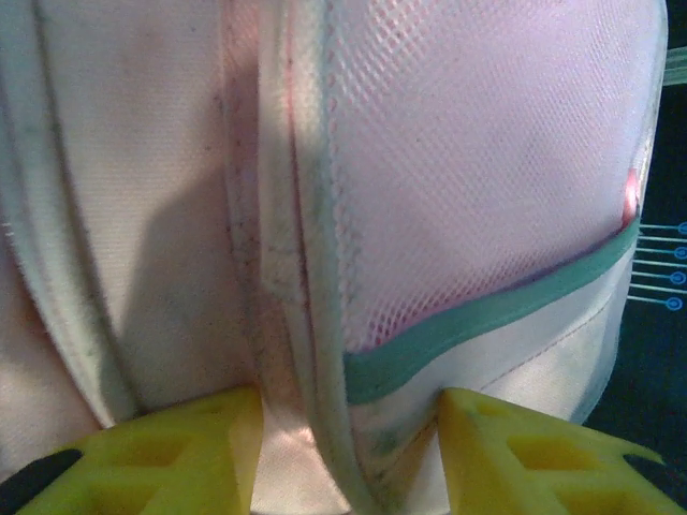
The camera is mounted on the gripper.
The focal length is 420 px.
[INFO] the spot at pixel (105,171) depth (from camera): 0.066 meters
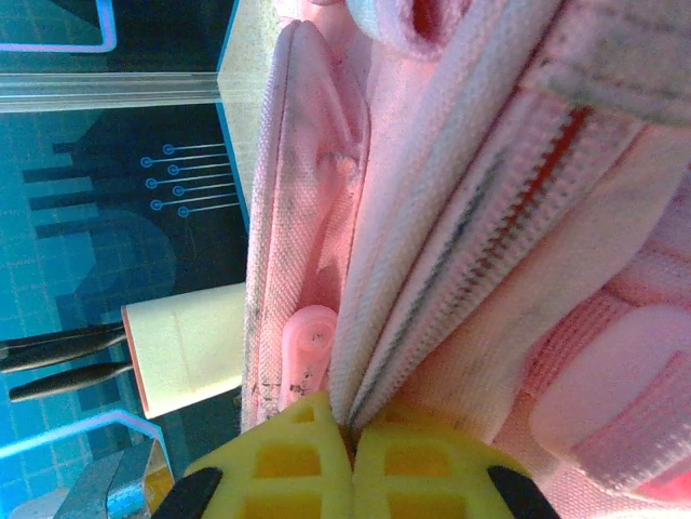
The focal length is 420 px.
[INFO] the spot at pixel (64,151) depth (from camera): 0.644 meters
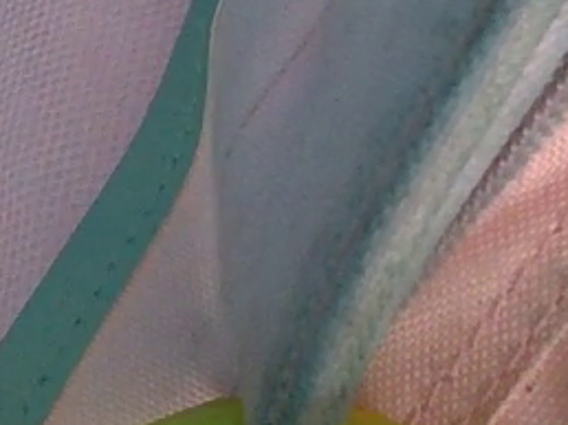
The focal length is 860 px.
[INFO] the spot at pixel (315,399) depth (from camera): 0.074 meters
